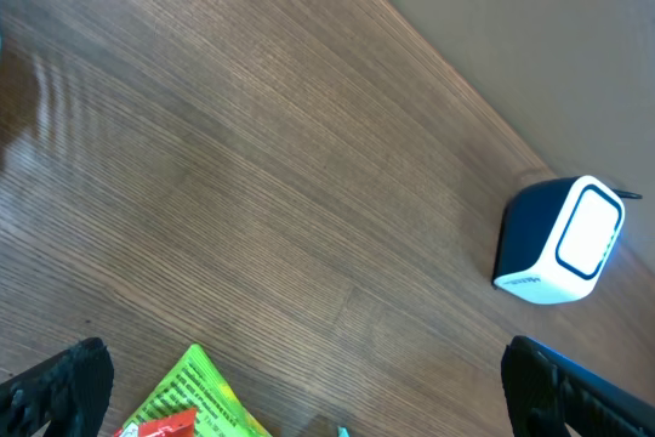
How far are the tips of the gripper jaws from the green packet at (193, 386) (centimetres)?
~16.7 centimetres.
